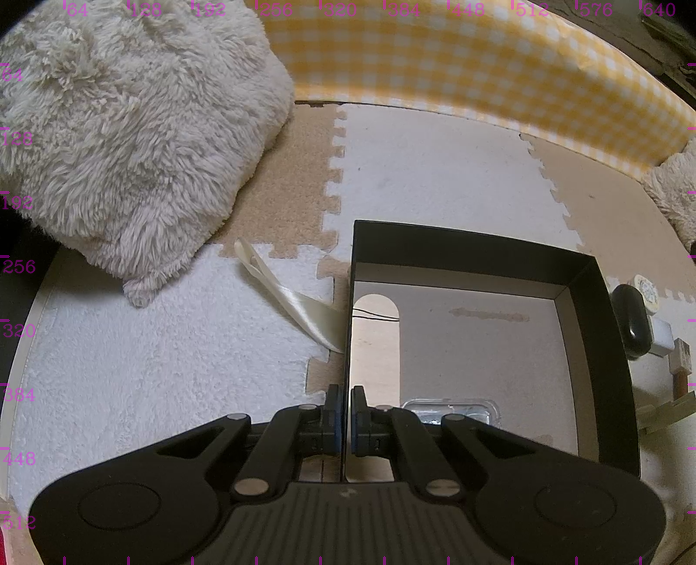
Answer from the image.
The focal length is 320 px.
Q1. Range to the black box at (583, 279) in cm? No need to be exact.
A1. 21 centimetres

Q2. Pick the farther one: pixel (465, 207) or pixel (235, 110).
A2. Pixel (465, 207)

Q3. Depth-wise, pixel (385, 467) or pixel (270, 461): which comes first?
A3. Pixel (270, 461)

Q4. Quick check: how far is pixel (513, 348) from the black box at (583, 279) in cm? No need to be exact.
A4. 9 centimetres

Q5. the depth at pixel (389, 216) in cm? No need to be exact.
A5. 29 centimetres

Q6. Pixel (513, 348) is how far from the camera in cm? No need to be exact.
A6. 23 centimetres

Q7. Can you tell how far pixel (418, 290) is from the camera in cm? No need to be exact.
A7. 25 centimetres

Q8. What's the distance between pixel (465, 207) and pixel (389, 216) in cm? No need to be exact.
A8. 9 centimetres

